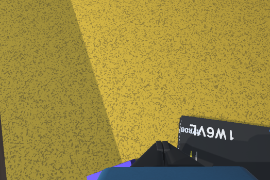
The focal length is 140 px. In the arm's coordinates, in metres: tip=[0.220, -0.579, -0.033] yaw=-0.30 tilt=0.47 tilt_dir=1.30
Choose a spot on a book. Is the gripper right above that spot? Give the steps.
Book: at (258, 155)
Spot straight below the gripper: (159, 150)
Gap right in the image ≈ 0.102 m
Gap up in the image ≈ -0.005 m
Image right, in the arm's axes = (cos(yaw), sin(yaw)) = (cos(-0.30), sin(-0.30)) = (0.955, -0.296)
Image up, in the arm's axes = (-sin(yaw), cos(yaw)) = (0.296, 0.955)
Move = gap right × image right + gap up × image up = 0.102 × (0.955, -0.296) + (-0.005) × (0.296, 0.955) = (0.096, -0.035) m
Target = tip + move = (0.220, -0.579) + (0.096, -0.035) = (0.316, -0.614) m
Distance to move = √(0.096² + (-0.035)²) = 0.102 m
Lined up (within 0.02 m)? 0.102 ≥ 0.02, so no
